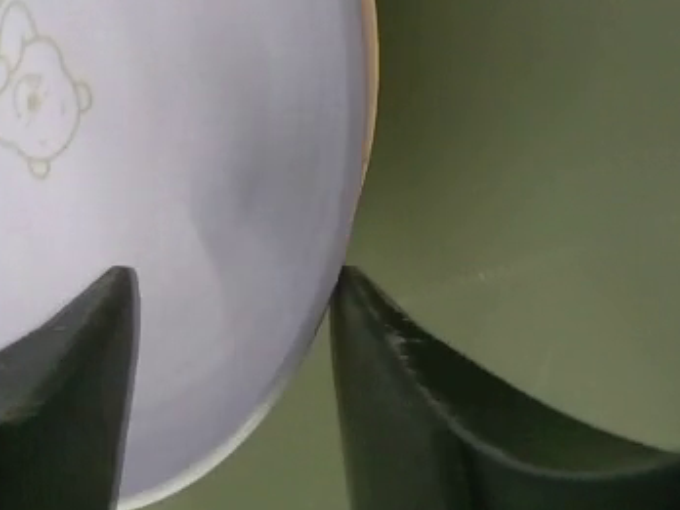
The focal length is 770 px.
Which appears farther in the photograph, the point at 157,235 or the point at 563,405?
the point at 563,405

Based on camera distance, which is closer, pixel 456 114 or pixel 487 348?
pixel 456 114

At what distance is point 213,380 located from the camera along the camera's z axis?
0.173 metres

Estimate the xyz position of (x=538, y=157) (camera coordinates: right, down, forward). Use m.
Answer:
(0.046, -0.023, 0.182)

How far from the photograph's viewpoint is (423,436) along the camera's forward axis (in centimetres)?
8.1

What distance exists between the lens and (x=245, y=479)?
0.799 feet

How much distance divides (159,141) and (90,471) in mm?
91

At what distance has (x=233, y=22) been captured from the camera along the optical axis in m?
0.158

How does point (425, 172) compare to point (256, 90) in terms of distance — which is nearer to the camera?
point (256, 90)

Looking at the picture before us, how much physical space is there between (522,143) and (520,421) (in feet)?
0.365

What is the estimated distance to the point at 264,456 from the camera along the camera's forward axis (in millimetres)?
238

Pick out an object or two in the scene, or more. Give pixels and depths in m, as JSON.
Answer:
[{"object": "purple plate", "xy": [18, 55], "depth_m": 0.179}]

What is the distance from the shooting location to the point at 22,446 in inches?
2.84

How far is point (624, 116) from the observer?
174 mm

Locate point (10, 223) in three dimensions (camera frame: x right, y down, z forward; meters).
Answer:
(-0.086, -0.008, 0.193)

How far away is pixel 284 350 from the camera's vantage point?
0.534 ft

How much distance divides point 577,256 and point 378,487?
102mm

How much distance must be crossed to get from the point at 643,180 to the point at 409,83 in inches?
2.23
